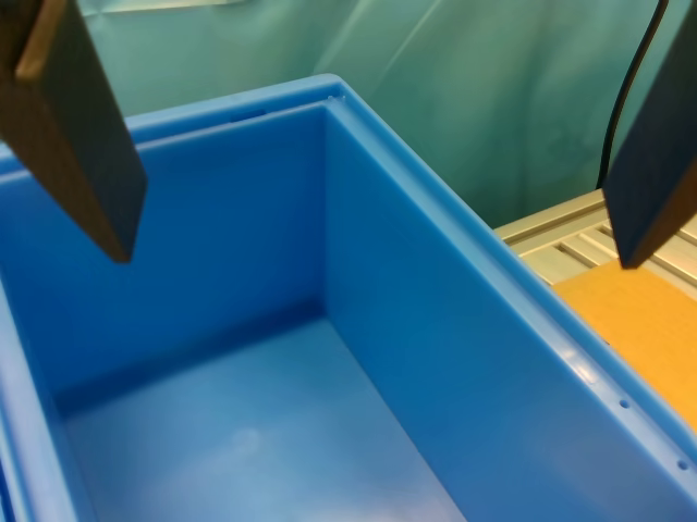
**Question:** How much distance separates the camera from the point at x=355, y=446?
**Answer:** 0.296 m

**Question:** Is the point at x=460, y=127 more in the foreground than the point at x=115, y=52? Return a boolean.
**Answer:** false

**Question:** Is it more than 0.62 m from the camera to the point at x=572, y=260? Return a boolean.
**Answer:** false

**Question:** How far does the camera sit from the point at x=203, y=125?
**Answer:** 0.250 m

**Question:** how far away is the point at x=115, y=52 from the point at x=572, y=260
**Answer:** 0.311 m

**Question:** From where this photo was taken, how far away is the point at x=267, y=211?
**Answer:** 0.293 m

